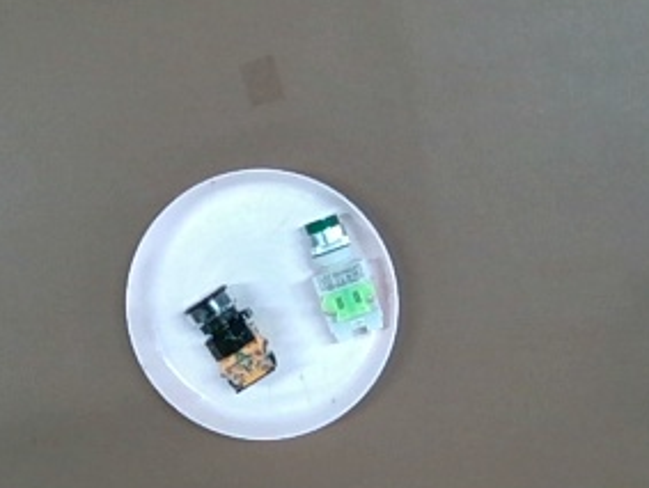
1. Find the depth of the spot at (x=186, y=117). Measure in millimetres. Leave out the unit.
609
2. What's the distance from my viewpoint to the spot at (x=292, y=184) in millimetres? Leave out the unit.
604
3. i need the depth for the spot at (x=429, y=44)
Measure in millimetres. Leave out the unit.
607
4. What's the camera depth reading for the spot at (x=120, y=184) in millimetres? Leave out the unit.
611
5. How far does the camera sit from the spot at (x=604, y=69) in millimetres? Leave out the unit.
607
6. Is the spot at (x=85, y=223) out past 300 millimeters from the camera? Reply YES or NO.
YES
7. So how far away from us is the spot at (x=322, y=356) in this picture in millimetres? Leave out the unit.
611
